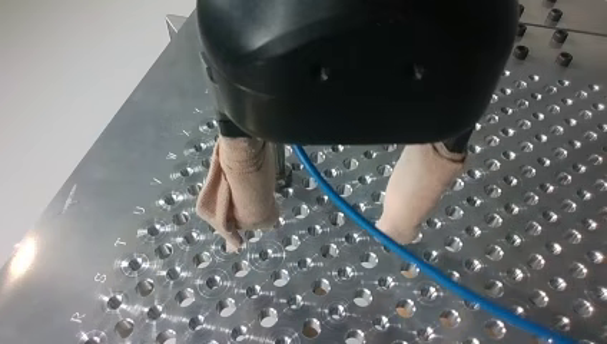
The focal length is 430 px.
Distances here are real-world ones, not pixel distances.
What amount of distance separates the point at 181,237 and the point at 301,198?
66 millimetres

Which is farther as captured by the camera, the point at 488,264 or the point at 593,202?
the point at 593,202

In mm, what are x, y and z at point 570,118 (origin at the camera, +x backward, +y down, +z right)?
(-281, -43, 169)

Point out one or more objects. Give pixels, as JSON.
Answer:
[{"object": "blue cable", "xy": [460, 291]}]

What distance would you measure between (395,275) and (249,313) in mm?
72

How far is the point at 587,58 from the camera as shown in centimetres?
32.0

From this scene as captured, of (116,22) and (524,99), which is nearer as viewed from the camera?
(524,99)

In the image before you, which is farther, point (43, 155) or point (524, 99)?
point (524, 99)

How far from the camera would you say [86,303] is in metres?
0.201

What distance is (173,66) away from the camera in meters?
0.309

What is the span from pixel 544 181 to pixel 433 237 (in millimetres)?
79

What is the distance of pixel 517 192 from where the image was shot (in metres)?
0.243

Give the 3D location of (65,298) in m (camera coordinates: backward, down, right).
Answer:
(-0.202, 0.052, -0.113)

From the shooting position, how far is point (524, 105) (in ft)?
0.945

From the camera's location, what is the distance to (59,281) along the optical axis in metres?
0.207

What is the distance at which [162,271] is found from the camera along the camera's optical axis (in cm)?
21.1

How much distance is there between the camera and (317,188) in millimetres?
244
